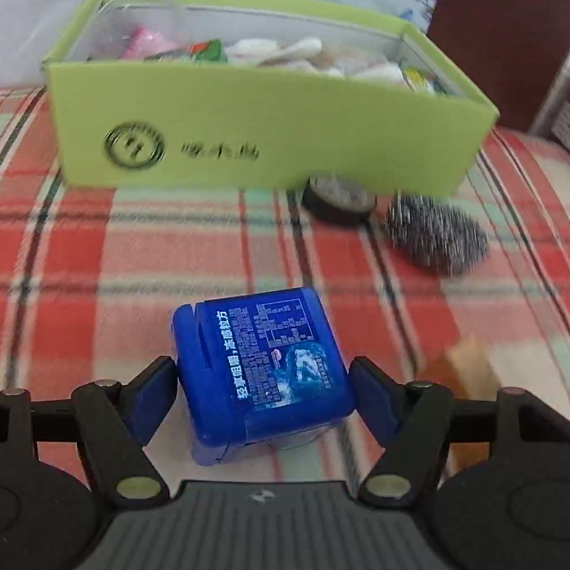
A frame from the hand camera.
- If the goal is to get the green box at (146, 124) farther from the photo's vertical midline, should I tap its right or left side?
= right
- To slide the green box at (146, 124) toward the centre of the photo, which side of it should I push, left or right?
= left
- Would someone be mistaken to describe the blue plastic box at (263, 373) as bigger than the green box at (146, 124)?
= yes
